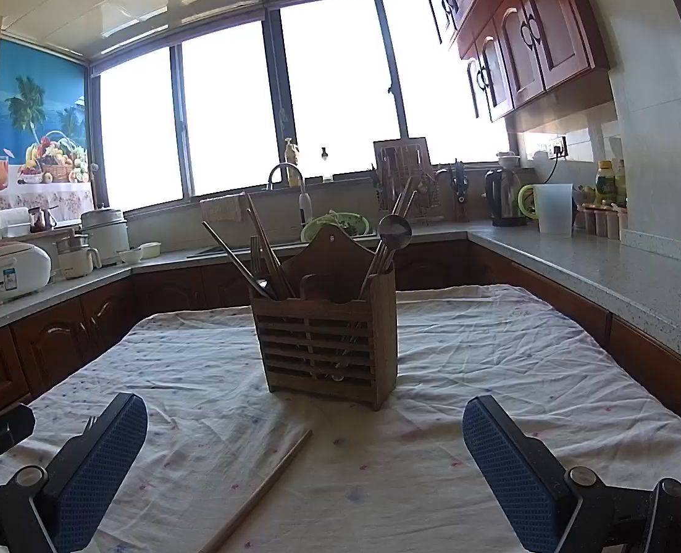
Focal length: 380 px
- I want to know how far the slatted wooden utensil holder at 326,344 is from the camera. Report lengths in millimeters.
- 386 mm
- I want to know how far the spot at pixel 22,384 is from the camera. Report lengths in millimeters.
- 843 mm
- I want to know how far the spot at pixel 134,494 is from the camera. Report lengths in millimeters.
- 247 mm
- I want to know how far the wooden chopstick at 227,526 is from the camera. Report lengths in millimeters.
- 220 mm
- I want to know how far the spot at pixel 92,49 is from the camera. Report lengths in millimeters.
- 1881 mm
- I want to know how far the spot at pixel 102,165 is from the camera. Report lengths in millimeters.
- 2161 mm
